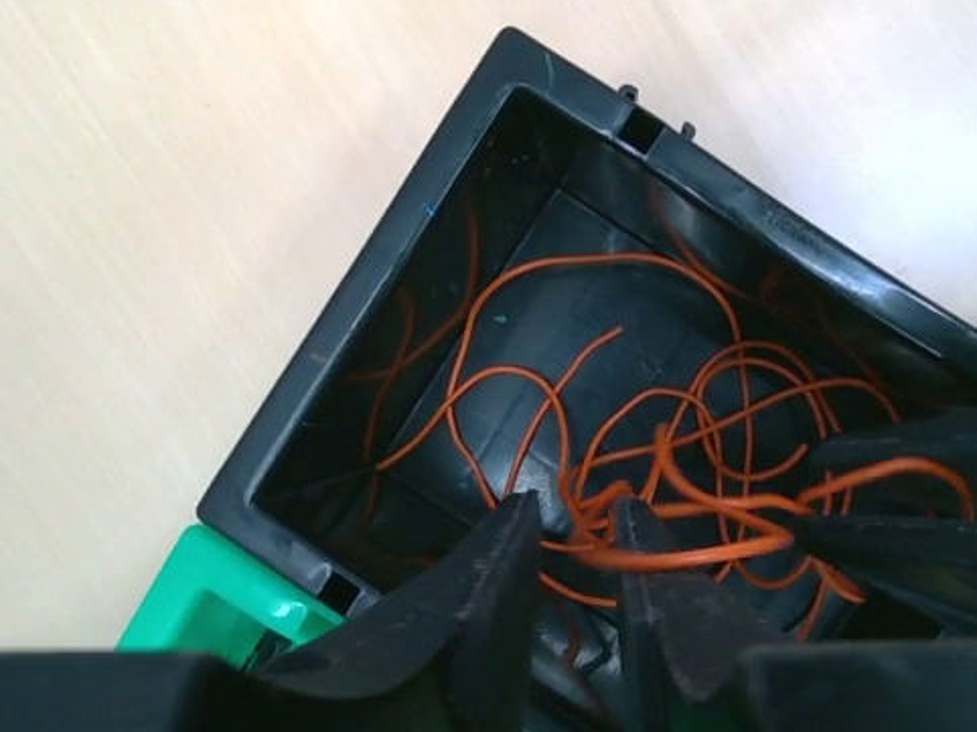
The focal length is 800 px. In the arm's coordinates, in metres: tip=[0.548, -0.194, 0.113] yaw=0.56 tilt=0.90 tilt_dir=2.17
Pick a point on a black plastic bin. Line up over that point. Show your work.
Black plastic bin: pixel (544, 163)
Spot straight below the gripper: (599, 480)
Error right in the image ≈ -0.012 m
Error up in the image ≈ 0.082 m
Image right, in the arm's axes = (cos(yaw), sin(yaw)) = (cos(0.56), sin(0.56)) = (0.847, 0.531)
Image up, in the arm's axes = (-sin(yaw), cos(yaw)) = (-0.531, 0.847)
Move = error right × image right + error up × image up = -0.012 × (0.847, 0.531) + 0.082 × (-0.531, 0.847) = (-0.054, 0.063) m
Goal = tip + move = (0.548, -0.194) + (-0.054, 0.063) = (0.494, -0.131) m
Distance to move = √((-0.054)² + 0.063²) = 0.083 m
Already lined up (within 0.02 m)? 0.083 ≥ 0.02, so no
